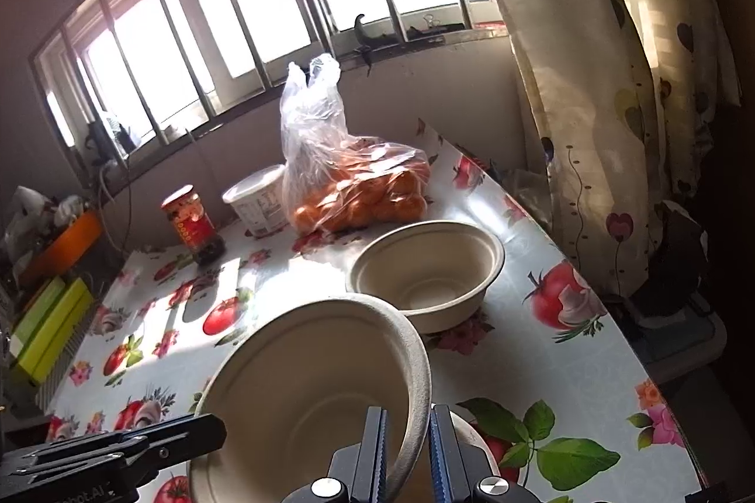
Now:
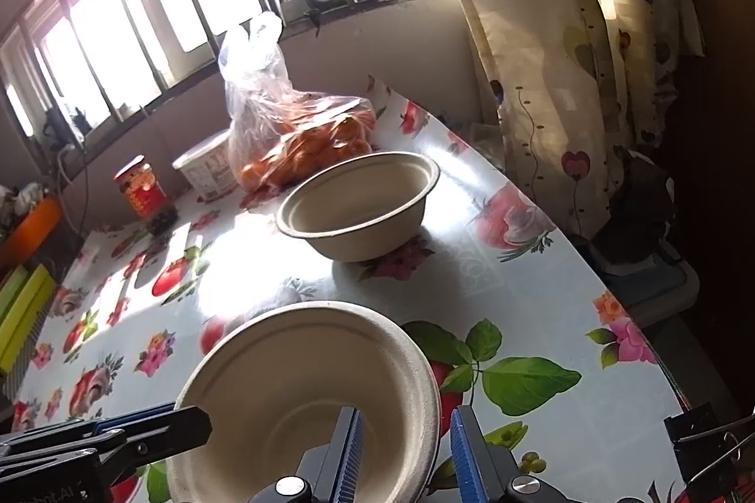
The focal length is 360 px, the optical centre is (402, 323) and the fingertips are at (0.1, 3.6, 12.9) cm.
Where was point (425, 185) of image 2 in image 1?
[490, 266]
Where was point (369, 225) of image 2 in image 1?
[440, 309]
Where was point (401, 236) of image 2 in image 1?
[465, 313]
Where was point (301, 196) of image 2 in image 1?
[367, 259]
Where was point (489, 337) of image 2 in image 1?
[543, 418]
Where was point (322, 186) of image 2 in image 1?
[386, 249]
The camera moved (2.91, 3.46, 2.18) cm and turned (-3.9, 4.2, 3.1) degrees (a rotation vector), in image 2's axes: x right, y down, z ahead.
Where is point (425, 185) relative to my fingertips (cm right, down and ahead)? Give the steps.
In image 1: (490, 266)
Lens distortion: too large to triangulate
Depth by eye ≈ 26.9 cm
Right of the camera ≈ 1.8 cm
Down from the camera ≈ -10.9 cm
From the fingertips = (right, down, depth) - fingertips = (1.8, -10.9, 26.9) - (0.1, 3.6, 12.9) = (1.7, -14.5, 14.0) cm
Between the fingers? no
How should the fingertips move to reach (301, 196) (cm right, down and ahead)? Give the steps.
In image 1: (367, 259)
Lens distortion: too large to triangulate
Depth by eye ≈ 29.2 cm
Right of the camera ≈ -8.8 cm
Down from the camera ≈ -11.2 cm
From the fingertips = (right, down, depth) - fingertips = (-8.8, -11.2, 29.2) - (0.1, 3.6, 12.9) = (-8.9, -14.8, 16.3) cm
Between the fingers? no
